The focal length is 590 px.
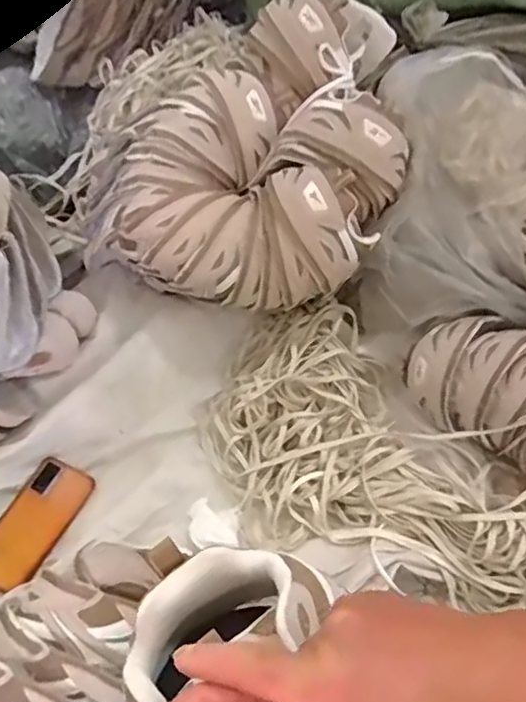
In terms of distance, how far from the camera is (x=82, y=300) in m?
0.85

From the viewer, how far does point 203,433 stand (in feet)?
2.57

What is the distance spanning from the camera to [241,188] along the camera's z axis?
31.88 inches

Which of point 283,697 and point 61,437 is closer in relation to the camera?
point 283,697

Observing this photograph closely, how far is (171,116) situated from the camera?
759mm

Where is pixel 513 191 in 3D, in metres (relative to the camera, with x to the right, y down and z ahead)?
(0.287, -0.181, 0.690)

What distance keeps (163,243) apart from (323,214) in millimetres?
203

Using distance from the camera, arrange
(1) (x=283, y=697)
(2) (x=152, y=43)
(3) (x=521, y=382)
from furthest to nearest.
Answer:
(2) (x=152, y=43), (3) (x=521, y=382), (1) (x=283, y=697)

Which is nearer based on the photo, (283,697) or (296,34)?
(283,697)

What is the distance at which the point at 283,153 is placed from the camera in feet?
2.46

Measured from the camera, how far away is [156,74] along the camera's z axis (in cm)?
94.4

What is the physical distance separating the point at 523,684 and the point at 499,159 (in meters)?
0.62

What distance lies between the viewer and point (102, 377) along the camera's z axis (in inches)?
31.89

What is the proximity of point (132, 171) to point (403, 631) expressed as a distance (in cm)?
68.3

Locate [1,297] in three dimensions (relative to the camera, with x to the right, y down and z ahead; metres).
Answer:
(-0.326, -0.065, 0.753)

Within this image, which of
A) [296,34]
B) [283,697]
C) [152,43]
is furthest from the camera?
[152,43]

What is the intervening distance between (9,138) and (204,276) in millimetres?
483

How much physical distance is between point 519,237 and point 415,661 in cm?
60.2

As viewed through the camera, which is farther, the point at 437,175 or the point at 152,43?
the point at 152,43

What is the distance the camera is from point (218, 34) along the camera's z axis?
3.510 ft

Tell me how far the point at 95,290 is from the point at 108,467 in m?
0.28

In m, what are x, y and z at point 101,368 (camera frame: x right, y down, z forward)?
(-0.221, 0.025, 0.817)

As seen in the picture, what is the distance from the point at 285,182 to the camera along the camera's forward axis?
0.74 m
